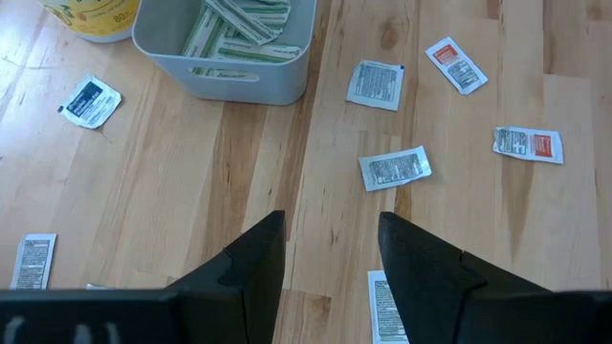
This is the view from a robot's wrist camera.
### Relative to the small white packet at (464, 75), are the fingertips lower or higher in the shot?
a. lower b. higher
a. lower

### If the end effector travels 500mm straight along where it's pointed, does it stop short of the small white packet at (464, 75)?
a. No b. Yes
a. No

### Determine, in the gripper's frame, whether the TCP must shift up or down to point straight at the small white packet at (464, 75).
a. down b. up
b. up

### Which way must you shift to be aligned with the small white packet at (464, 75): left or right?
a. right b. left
a. right

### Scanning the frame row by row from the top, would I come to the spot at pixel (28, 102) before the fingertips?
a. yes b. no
a. yes

